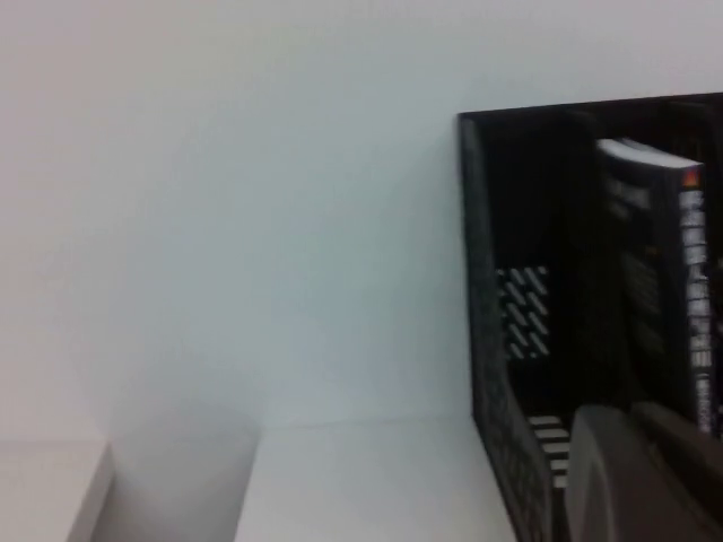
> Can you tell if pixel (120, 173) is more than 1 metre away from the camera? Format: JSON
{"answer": false}
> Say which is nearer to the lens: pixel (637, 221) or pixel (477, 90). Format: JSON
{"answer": "pixel (637, 221)"}
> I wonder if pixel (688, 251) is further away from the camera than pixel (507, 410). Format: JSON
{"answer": false}
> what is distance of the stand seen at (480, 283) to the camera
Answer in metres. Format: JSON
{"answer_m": 0.545}
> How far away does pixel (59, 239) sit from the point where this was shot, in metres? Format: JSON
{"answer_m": 0.603}
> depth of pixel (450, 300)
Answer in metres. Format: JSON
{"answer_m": 0.630}
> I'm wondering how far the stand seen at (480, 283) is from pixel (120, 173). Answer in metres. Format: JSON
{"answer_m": 0.318}
